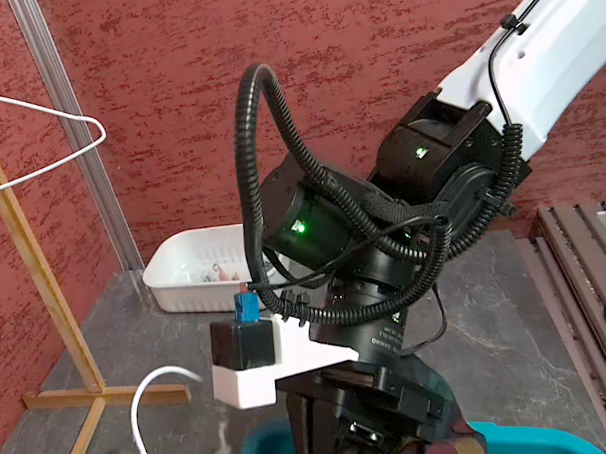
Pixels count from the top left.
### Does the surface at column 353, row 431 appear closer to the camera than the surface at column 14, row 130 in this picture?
Yep

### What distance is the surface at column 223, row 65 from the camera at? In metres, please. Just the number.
0.773

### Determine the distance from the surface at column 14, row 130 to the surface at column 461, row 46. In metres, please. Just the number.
0.689

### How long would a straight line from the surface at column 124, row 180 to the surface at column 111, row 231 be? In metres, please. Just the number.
0.110

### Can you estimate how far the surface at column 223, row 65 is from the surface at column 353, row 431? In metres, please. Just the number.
0.603

